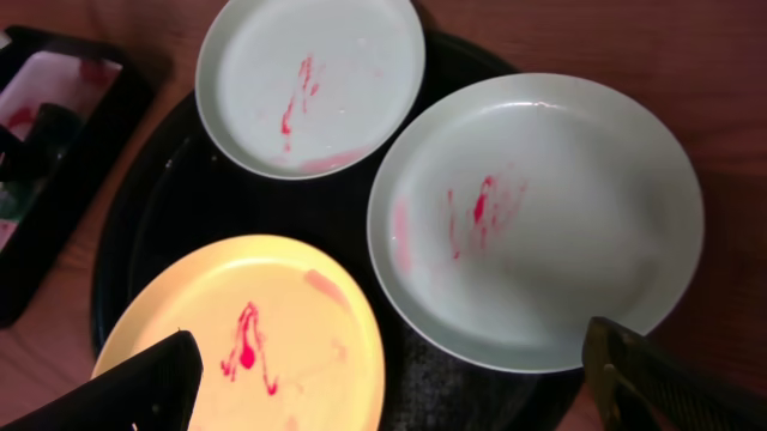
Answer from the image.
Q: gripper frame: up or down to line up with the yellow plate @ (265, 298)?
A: down
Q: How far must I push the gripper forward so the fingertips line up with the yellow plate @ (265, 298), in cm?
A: 14.5
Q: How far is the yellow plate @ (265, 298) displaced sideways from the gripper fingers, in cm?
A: left 7.9
